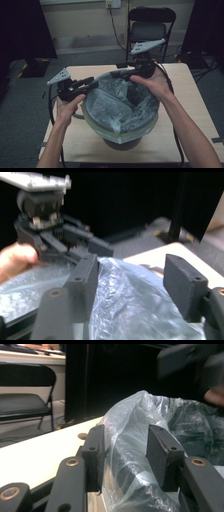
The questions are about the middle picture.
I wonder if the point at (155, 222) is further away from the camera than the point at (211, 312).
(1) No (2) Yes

2

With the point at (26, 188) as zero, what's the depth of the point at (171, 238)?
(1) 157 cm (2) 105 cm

1

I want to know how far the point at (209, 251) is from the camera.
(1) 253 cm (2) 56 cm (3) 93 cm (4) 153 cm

4

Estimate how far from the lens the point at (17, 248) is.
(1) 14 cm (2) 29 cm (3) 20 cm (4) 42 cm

3

